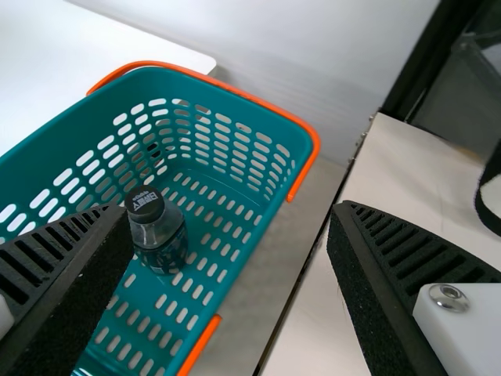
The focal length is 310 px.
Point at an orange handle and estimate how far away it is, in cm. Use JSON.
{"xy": [149, 63], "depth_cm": 40.1}
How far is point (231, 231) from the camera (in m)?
0.488
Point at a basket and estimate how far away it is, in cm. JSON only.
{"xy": [166, 127], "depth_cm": 47.4}
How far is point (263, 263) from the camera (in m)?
0.467
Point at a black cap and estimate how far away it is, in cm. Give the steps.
Pixel: (145, 204)
Edge pixels: (137, 186), (152, 221)
Size in pixels = sqrt((152 - 137)^2 + (221 - 186)^2) = 38 px
Physical size ≈ 4.2 cm
Depth = focal length * physical size / size in pixels = 310 * 4.2 / 38 = 34.3 cm
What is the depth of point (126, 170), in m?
0.444
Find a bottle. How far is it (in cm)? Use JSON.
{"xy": [155, 218], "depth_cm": 32.4}
